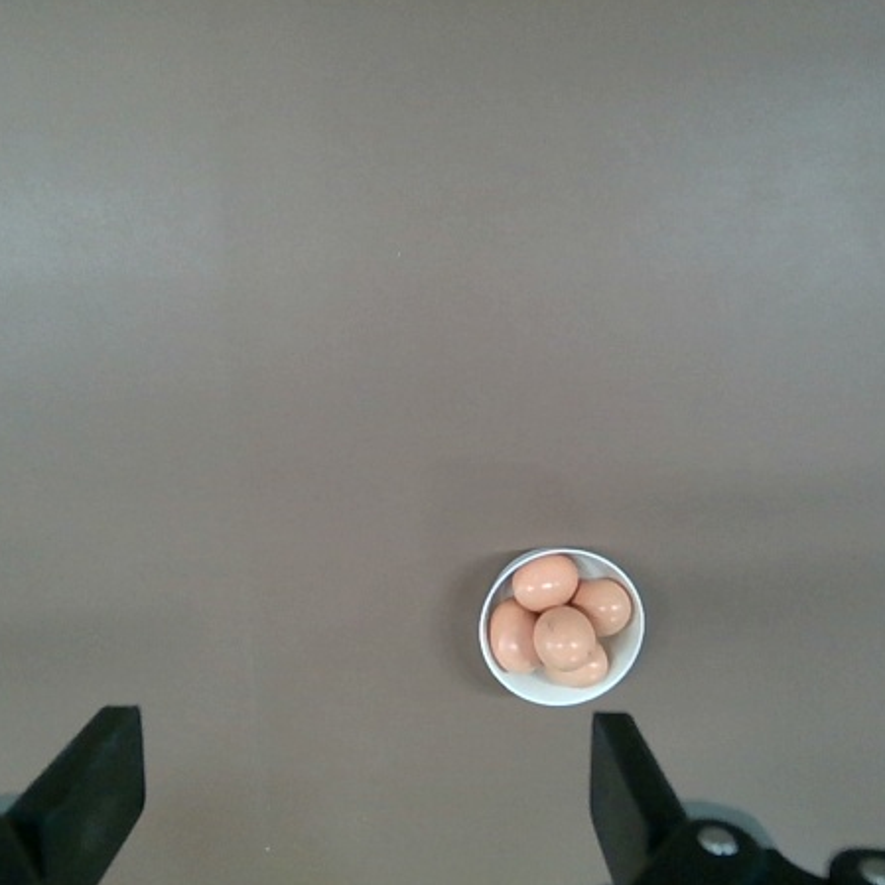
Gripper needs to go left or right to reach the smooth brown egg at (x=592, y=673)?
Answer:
Right.
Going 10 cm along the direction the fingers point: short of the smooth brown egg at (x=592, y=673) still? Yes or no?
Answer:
Yes.
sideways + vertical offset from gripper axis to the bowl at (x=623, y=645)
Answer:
Right: 15.8 cm / down: 12.5 cm.
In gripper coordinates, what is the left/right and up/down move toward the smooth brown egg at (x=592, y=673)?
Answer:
Right: 13.3 cm / down: 14.1 cm.
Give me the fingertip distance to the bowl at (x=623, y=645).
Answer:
42.4 cm.
